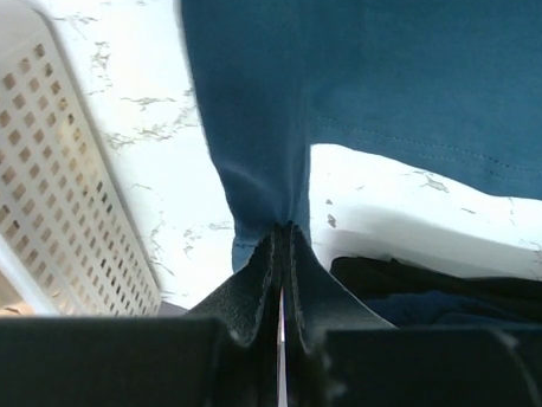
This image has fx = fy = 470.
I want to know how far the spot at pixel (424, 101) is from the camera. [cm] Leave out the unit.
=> 18.8
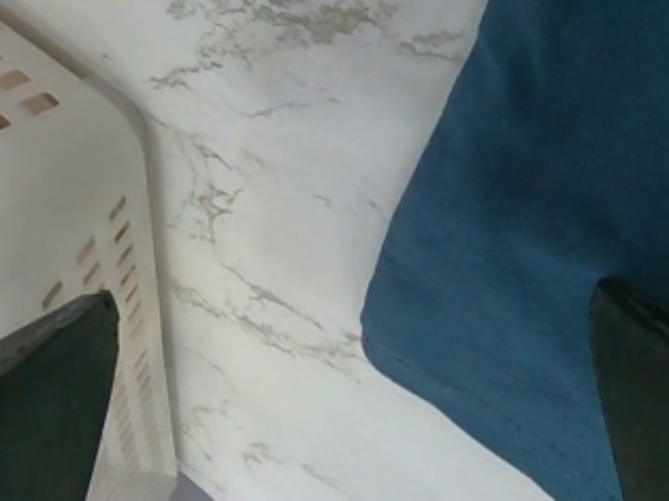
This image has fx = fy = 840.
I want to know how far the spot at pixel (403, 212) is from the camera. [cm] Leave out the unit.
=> 16.9
